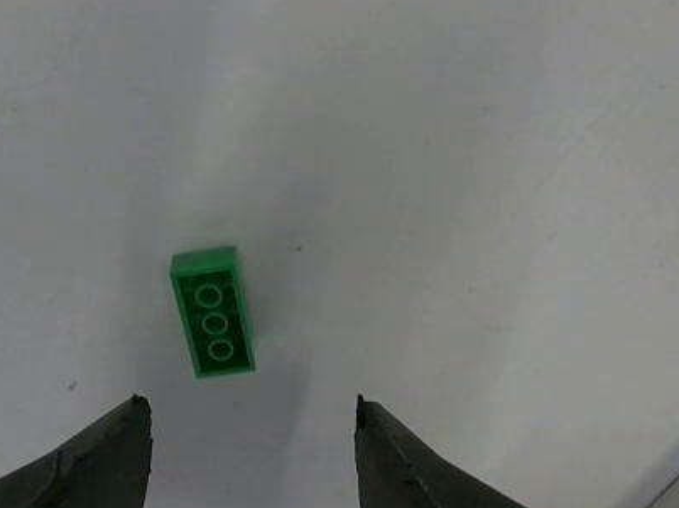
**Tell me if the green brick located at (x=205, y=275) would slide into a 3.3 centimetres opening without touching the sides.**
Yep.

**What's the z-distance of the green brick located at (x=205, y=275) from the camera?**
Around 16 centimetres.

